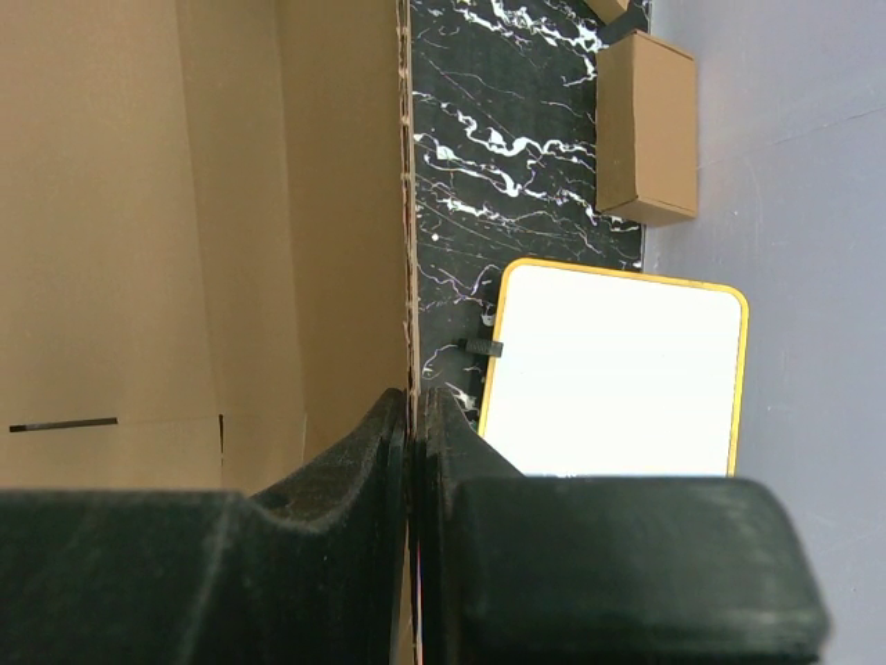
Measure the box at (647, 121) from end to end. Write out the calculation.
True size ~ 19.3 cm
Opposite edges: (647, 35), (647, 223)
Apparent size = 223 - 35 = 188 px
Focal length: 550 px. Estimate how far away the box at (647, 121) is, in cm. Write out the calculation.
Distance from the camera = focal length * true size / apparent size = 550 * 19.3 / 188 = 56.5 cm
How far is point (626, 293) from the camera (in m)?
0.47
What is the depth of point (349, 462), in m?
0.09
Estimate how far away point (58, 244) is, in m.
0.30
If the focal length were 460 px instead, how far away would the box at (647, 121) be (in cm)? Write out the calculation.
Distance from the camera = focal length * true size / apparent size = 460 * 19.3 / 188 = 47.2 cm
